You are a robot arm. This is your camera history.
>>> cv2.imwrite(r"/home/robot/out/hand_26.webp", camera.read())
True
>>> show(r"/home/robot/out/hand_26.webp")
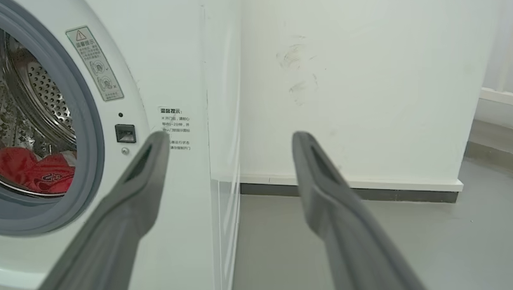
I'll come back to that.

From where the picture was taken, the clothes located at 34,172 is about 61 centimetres away.
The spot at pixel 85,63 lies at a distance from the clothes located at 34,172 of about 43 centimetres.
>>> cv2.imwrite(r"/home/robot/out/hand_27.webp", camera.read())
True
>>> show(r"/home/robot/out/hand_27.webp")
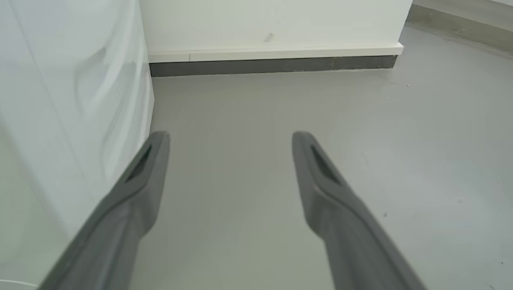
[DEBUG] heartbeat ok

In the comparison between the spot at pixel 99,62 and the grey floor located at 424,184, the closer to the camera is the spot at pixel 99,62.
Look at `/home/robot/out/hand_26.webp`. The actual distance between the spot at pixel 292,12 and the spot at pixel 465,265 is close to 78 centimetres.
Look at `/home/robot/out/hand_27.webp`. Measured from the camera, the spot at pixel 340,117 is 77 centimetres away.
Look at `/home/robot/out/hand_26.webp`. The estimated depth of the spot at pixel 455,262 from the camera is 85 centimetres.
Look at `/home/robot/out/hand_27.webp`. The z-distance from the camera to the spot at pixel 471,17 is 114 centimetres.
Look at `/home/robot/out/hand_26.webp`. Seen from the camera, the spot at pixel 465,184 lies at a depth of 117 centimetres.
